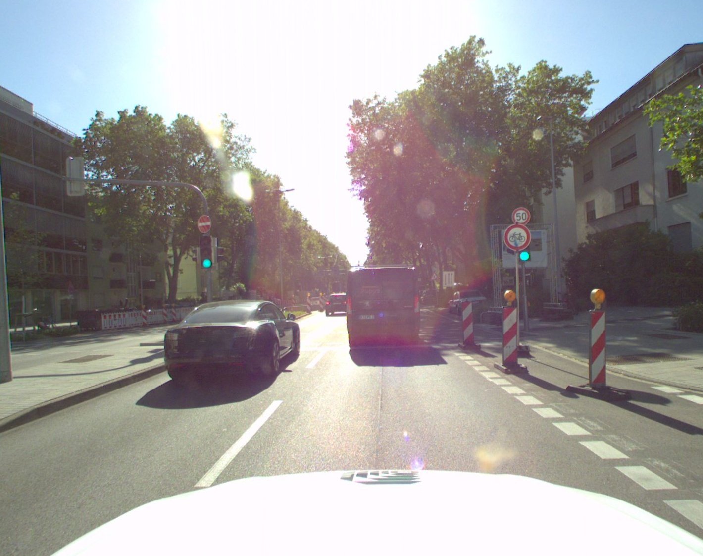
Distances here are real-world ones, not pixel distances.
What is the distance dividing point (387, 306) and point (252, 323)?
5.27m

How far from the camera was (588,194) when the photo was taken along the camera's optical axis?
3604 cm

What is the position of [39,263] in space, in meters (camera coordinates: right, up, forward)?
(-16.40, 0.74, 26.30)

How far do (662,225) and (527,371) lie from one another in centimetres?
2409

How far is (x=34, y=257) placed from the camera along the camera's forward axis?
82.7 ft

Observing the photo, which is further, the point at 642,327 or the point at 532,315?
the point at 532,315

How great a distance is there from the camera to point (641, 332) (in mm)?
12778

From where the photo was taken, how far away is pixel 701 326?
39.8ft

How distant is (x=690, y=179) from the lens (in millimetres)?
11715

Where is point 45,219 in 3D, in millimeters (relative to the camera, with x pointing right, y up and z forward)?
(-25385, 4766, 41520)

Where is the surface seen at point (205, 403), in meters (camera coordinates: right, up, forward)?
(-2.05, -1.76, 6.90)

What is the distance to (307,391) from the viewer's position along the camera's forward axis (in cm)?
750

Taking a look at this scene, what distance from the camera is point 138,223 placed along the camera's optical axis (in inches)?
1844

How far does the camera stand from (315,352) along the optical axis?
12.1 m

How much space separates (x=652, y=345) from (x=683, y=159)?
17.2ft

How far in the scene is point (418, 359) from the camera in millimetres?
10277

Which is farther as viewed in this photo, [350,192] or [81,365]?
[350,192]

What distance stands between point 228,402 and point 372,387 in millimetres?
2140

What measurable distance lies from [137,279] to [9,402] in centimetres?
5525

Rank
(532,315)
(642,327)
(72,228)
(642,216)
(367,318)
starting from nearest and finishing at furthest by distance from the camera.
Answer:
(367,318), (642,327), (532,315), (642,216), (72,228)

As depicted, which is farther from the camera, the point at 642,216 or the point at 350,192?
the point at 350,192

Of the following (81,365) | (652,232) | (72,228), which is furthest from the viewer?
(72,228)

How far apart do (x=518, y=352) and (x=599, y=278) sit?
19.0 metres
